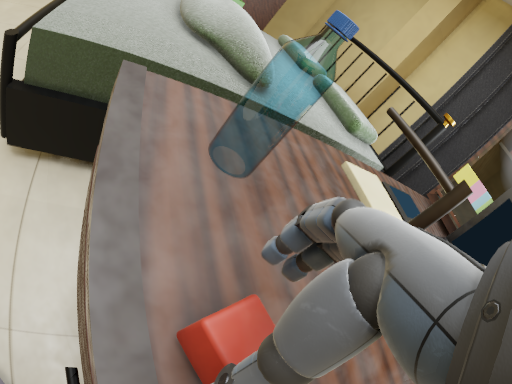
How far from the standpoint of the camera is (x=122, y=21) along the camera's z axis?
830 millimetres

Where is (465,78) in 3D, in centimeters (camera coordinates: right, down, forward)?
(207.4, -112.4, 188.6)

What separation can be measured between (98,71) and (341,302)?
3.167 ft

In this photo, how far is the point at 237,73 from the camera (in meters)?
1.126

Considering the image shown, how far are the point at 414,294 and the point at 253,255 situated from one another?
0.732 ft

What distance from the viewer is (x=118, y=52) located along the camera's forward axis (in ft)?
2.293

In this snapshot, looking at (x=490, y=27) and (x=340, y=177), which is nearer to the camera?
(x=340, y=177)

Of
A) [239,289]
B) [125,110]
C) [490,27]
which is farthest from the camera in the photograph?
[490,27]

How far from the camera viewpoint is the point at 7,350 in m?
0.442

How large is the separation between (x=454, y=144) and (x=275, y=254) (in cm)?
263.1

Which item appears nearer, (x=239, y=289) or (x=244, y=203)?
(x=239, y=289)

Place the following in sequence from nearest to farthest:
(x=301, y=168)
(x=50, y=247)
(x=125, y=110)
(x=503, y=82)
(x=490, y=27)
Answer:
1. (x=125, y=110)
2. (x=301, y=168)
3. (x=50, y=247)
4. (x=503, y=82)
5. (x=490, y=27)

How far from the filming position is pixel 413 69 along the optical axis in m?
2.514

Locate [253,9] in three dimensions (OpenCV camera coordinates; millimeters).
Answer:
(-30, -2201, 2685)

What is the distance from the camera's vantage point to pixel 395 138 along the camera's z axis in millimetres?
2684

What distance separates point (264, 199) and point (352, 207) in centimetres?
22.5

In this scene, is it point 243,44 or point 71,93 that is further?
point 243,44

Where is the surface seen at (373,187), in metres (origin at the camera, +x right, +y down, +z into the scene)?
(0.277, -0.011, 0.584)

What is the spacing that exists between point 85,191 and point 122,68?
0.853m

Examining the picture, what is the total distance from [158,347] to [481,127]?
275.4cm

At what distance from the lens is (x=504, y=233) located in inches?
26.44

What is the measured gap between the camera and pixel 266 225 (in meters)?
0.304

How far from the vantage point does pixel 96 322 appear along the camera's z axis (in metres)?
0.136
